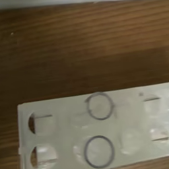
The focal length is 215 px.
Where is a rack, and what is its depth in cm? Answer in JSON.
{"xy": [133, 129], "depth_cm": 16.6}
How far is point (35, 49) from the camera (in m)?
0.266
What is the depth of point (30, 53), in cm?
26.4
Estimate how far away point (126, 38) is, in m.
0.289
